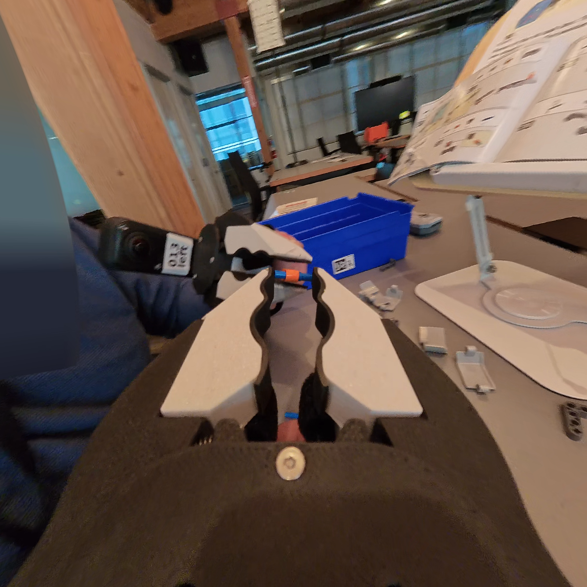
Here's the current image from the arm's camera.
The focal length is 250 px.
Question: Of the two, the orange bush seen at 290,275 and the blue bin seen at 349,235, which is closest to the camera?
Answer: the orange bush

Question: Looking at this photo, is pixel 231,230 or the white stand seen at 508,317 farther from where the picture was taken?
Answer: the white stand seen at 508,317

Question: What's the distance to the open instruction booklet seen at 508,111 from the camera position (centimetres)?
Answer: about 24.2 centimeters

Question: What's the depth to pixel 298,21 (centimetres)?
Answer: about 453.8 centimeters

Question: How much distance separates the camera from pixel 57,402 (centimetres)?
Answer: about 22.0 centimeters

